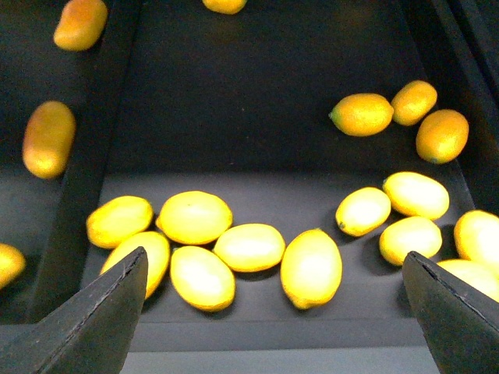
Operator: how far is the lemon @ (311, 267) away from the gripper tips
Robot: 24.7 centimeters
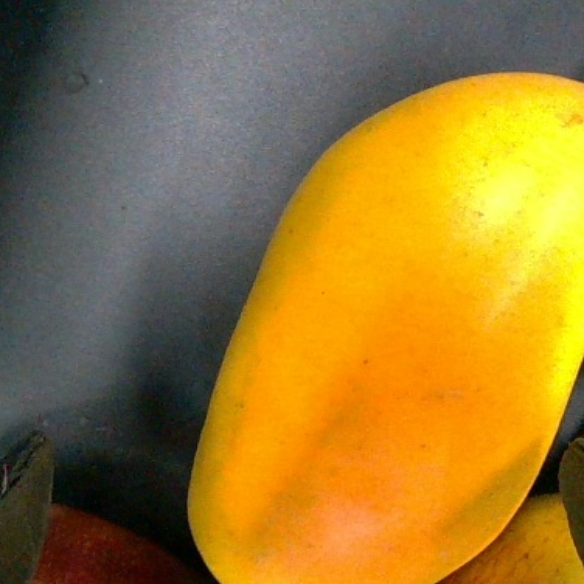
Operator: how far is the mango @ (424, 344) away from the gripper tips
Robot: 2.7 centimeters
